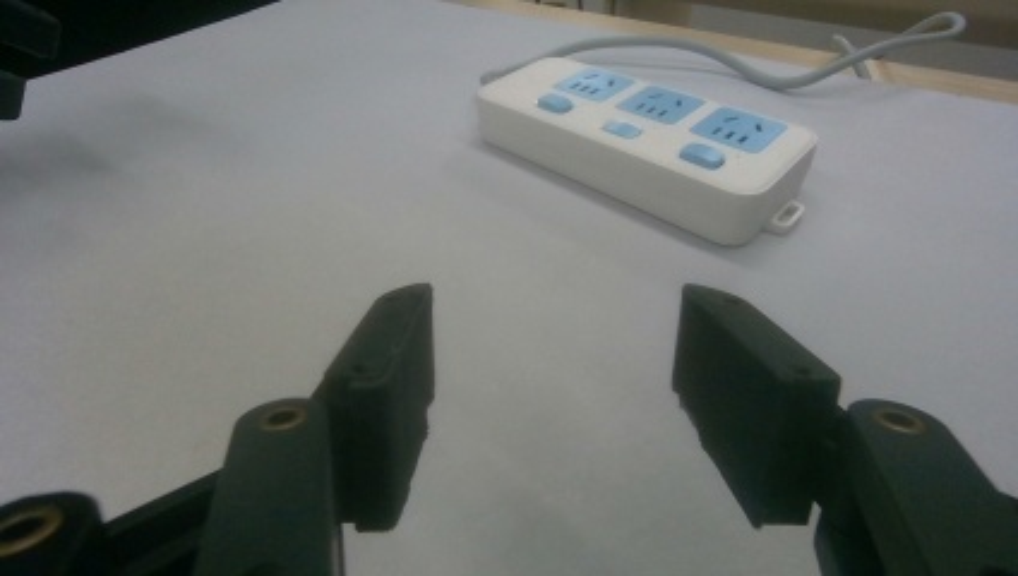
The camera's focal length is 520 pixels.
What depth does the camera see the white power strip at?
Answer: Approximately 0.222 m.
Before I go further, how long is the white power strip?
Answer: Approximately 0.166 m.
